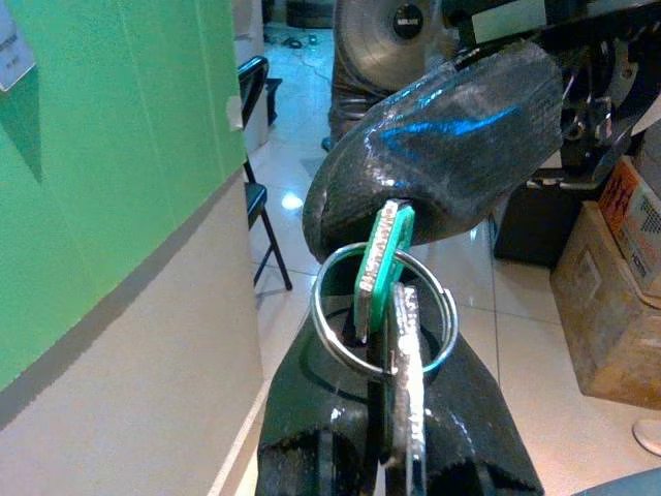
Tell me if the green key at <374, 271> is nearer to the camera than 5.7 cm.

No.

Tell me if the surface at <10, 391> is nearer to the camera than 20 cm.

No.

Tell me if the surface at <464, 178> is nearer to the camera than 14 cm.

Yes.

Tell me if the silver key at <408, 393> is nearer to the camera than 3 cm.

No.

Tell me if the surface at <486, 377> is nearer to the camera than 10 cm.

Yes.

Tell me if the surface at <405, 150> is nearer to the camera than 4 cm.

No.

